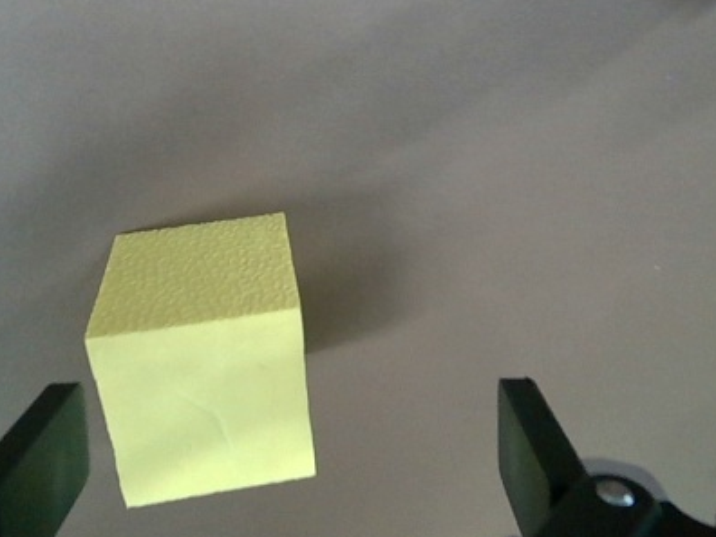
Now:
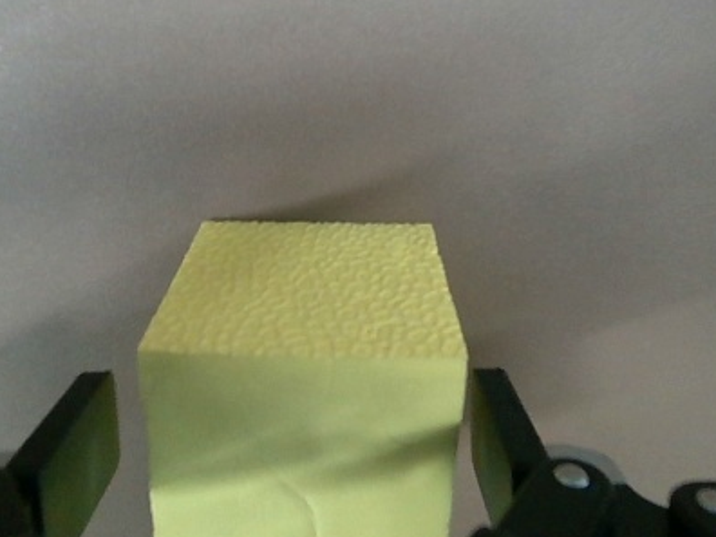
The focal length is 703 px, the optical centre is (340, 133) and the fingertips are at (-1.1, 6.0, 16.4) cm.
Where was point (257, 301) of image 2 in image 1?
[162, 290]
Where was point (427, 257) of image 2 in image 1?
[279, 239]
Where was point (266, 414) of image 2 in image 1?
[178, 365]
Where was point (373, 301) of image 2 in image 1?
[241, 278]
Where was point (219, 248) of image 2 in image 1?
[131, 255]
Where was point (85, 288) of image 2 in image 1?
[35, 299]
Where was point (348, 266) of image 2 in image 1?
[223, 255]
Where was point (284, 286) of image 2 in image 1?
[180, 277]
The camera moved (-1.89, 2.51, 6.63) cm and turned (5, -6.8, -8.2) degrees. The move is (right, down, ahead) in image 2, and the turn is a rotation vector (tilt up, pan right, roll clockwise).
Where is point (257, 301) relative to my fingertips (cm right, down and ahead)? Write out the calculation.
Match in image 1: (162, 290)
Lens distortion: small
Corrected for the turn = (162, 290) rotated by (-5, 6.8, 8.2) degrees = (221, 330)
Parallax in x = 221 − 257 = -36 px
Pixels from centre = 221 − 340 = -119 px
Depth = (focal length × move right − pixels from centre × move ahead) / parallax = (703 × (-1.89) − (-119) × 6.63) / (-36) = (-1328.67 − (-788.97)) / (-36) = -539.7 / (-36) = 15.0 cm
Right of the camera = (x − centre x) × depth / focal length = (257 − 340) × 15.0 / 703 = -1.8 cm
Down from the camera = (y − centre y) × depth / focal length = (301 − 133) × 15.0 / 703 = 3.6 cm
Offset = (right, down, depth) − fingertips = (-1.8, 3.6, 15.0) − (-1.1, 6.0, 16.4) = (-0.7, -2.4, -1.4) cm
Between the fingers? no
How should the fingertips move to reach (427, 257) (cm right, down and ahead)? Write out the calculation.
Match in image 1: (279, 239)
Lens distortion: small
Corrected for the turn = (279, 239) rotated by (-5, 6.8, 8.2) degrees = (343, 298)
Parallax in x = 343 − 427 = -84 px
Pixels from centre = 343 − 340 = 3 px
Depth = (focal length × move right − pixels from centre × move ahead) / parallax = (703 × (-1.89) − 3 × 6.63) / (-84) = (-1328.67 − 19.89) / (-84) = -1348.56 / (-84) = 16.1 cm
Right of the camera = (x − centre x) × depth / focal length = (427 − 340) × 16.1 / 703 = 2.0 cm
Down from the camera = (y − centre y) × depth / focal length = (257 − 133) × 16.1 / 703 = 2.8 cm
Offset = (right, down, depth) − fingertips = (2.0, 2.8, 16.1) − (-1.1, 6.0, 16.4) = (3.1, -3.2, -0.3) cm
Between the fingers? no
